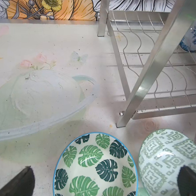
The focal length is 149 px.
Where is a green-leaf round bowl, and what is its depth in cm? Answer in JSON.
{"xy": [95, 179], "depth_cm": 25.6}
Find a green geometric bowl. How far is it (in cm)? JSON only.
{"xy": [159, 159], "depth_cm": 28.8}
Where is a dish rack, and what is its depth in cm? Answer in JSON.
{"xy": [153, 56], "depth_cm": 15.5}
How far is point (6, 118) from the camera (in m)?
0.291
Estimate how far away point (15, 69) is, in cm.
34.8
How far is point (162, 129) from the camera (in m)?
0.267
